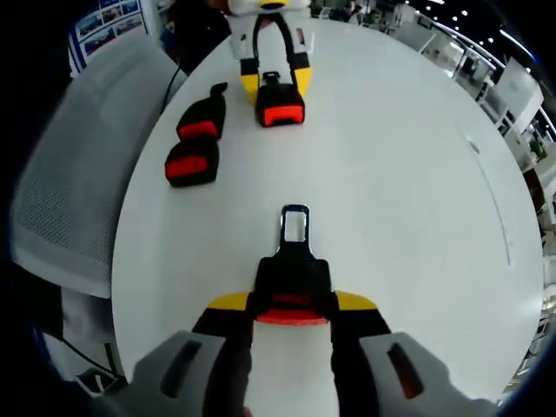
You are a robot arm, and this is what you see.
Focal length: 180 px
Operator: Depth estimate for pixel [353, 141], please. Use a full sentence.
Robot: From the lens, pixel [353, 141] is about 0.188 metres away.
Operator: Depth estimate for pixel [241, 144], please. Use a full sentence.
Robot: Pixel [241, 144] lies at roughly 0.186 metres from the camera.
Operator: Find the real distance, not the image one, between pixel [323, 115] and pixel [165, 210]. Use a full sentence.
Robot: The distance of pixel [323, 115] from pixel [165, 210] is about 0.212 metres.
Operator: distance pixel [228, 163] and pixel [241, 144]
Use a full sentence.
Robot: A straight line from pixel [228, 163] to pixel [241, 144] would be 0.028 metres long.
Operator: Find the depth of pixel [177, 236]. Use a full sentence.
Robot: The range from the camera to pixel [177, 236] is 0.146 metres.
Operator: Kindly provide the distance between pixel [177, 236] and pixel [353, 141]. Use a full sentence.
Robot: A string stretched from pixel [177, 236] to pixel [353, 141] would measure 0.207 metres.
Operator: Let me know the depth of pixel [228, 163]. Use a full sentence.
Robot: The camera sees pixel [228, 163] at a depth of 0.176 metres.
